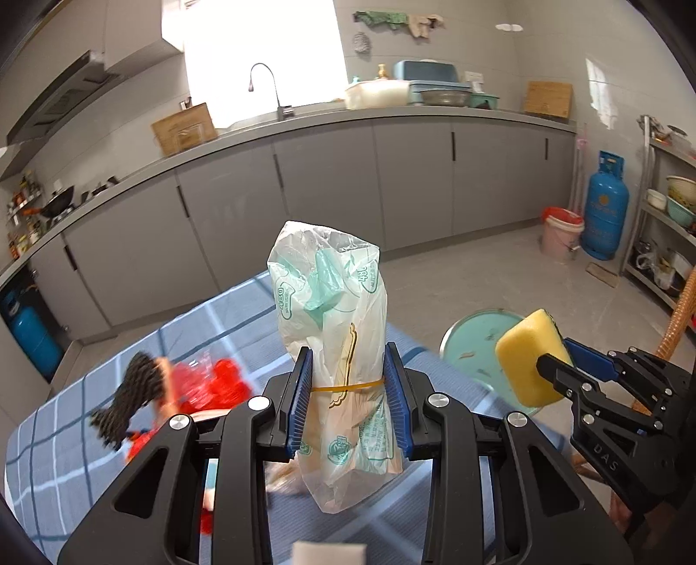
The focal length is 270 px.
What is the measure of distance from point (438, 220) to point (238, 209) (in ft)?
3.190

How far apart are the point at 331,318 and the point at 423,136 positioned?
47.65 inches

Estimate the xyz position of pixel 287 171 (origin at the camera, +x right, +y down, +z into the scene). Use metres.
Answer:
(-0.234, -0.463, 1.010)

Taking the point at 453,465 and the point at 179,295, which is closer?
the point at 453,465

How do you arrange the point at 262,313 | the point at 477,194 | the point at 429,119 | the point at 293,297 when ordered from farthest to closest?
the point at 477,194 > the point at 429,119 > the point at 262,313 > the point at 293,297

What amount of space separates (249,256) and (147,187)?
58.8cm

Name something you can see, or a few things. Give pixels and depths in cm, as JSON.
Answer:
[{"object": "plastic bag", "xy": [330, 330], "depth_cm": 11.7}]

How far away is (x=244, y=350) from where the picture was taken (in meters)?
0.339

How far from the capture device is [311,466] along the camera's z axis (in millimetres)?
110

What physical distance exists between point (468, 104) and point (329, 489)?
1.561 metres

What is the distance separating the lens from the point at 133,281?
3.451 ft

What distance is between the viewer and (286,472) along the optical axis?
0.162 meters

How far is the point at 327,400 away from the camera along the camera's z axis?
0.115m

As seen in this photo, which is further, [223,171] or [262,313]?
[223,171]

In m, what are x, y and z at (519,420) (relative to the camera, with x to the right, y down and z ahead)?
(0.052, 0.040, 0.060)

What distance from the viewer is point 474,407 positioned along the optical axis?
0.224 m

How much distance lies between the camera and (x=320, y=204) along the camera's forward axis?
1.125 meters

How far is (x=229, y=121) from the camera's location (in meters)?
1.251
